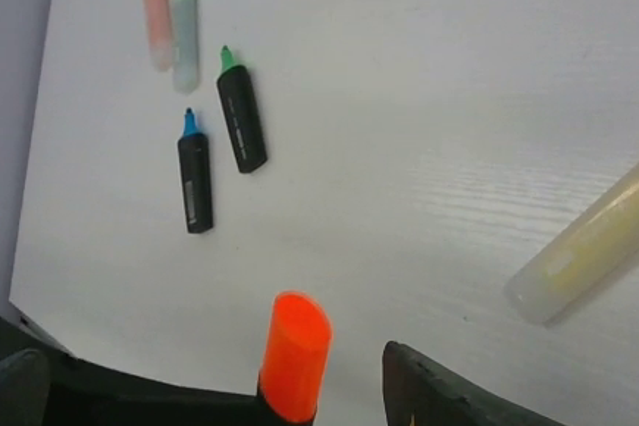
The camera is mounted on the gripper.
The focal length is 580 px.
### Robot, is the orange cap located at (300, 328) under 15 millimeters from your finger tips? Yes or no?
No

